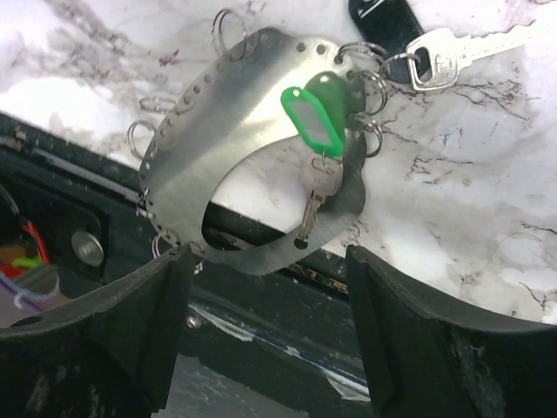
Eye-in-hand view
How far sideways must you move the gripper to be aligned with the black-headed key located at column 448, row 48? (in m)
Close to 0.079 meters right.
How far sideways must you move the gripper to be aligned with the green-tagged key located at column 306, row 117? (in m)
Close to 0.018 meters right.
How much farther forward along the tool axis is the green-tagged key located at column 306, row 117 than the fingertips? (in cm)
That'd be 5.8 centimeters.
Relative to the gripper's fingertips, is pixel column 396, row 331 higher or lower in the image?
Pixel column 396, row 331 is lower in the image.
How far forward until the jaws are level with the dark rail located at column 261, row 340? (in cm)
Around 1.1 centimeters to go.
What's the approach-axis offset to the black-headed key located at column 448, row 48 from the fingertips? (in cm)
6.7 centimeters ahead.
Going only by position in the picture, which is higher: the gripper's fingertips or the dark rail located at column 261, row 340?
In the picture, the gripper's fingertips appear higher than the dark rail located at column 261, row 340.
